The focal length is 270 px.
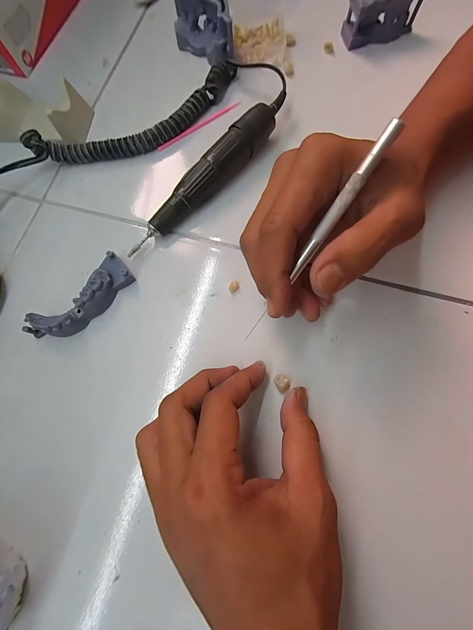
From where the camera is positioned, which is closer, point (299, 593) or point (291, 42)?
point (299, 593)

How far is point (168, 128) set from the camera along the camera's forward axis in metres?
0.247

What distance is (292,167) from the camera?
146 mm

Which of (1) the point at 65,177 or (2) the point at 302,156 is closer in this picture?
(2) the point at 302,156

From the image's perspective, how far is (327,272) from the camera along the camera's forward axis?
0.137 m

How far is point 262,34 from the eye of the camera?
10.80 inches

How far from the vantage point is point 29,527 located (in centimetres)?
18.8

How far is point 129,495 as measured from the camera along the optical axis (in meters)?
0.185

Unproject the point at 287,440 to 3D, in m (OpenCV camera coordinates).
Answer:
(0.032, 0.077, 0.164)

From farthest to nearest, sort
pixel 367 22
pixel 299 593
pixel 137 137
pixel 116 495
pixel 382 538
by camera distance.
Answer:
pixel 367 22, pixel 137 137, pixel 116 495, pixel 382 538, pixel 299 593

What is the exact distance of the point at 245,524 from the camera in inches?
4.75

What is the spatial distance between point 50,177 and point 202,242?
0.160 metres

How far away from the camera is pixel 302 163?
0.462 ft

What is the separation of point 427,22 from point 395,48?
0.099 m

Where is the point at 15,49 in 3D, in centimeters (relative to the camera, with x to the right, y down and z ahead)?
(-22.0, -26.4, 26.6)

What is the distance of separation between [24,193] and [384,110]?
426 mm

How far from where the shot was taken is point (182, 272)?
0.226 meters

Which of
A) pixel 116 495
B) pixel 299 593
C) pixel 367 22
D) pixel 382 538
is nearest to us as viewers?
pixel 299 593

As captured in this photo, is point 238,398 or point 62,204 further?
point 62,204

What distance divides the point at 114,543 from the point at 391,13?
1.683 ft

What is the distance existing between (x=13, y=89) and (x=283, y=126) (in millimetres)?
257

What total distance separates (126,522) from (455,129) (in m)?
0.356

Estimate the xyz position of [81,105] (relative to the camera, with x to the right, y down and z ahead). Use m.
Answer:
(-0.149, -0.202, 0.257)
